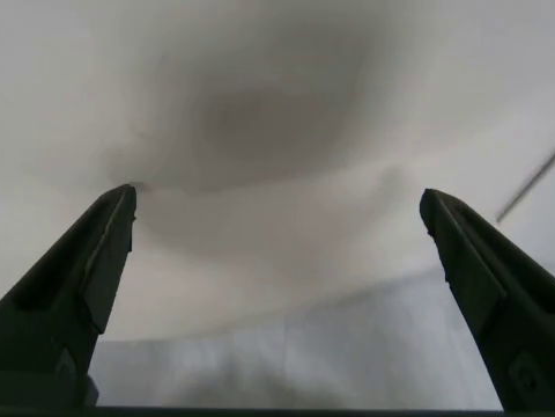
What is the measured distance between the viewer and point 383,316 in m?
0.669

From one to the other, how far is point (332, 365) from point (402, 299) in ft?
0.551

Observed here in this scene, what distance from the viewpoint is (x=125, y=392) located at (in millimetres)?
777

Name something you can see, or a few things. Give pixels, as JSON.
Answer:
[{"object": "pale door", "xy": [254, 116]}]

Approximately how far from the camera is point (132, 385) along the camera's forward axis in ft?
2.547

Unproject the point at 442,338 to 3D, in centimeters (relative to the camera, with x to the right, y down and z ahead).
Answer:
(26.7, 21.2, 63.4)

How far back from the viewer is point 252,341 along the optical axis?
72.6 cm

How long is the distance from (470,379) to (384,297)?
17.2 centimetres

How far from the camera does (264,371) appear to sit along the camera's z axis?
703 mm

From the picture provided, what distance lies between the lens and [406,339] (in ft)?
2.130

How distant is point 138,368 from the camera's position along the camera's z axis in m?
0.783

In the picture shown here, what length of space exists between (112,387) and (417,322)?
2.077 ft

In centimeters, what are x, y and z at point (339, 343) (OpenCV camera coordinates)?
(10.8, 23.8, 67.9)

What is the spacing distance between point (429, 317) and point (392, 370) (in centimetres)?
10.6

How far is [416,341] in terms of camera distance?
25.36 inches
